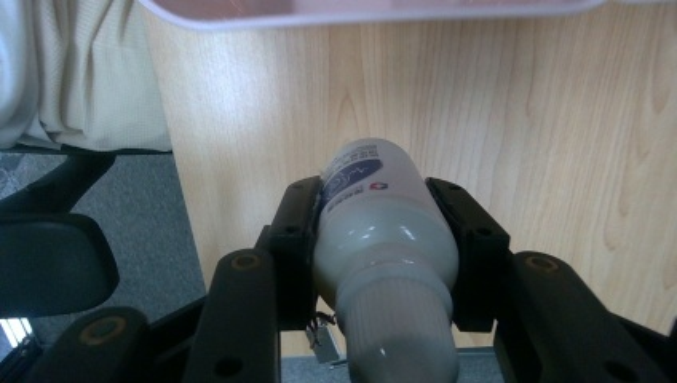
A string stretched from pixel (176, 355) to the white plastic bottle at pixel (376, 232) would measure 44 millimetres.
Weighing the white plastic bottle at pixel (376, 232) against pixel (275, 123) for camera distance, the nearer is the white plastic bottle at pixel (376, 232).
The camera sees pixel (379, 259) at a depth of 67 millimetres.
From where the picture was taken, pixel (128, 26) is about 241 millimetres away.
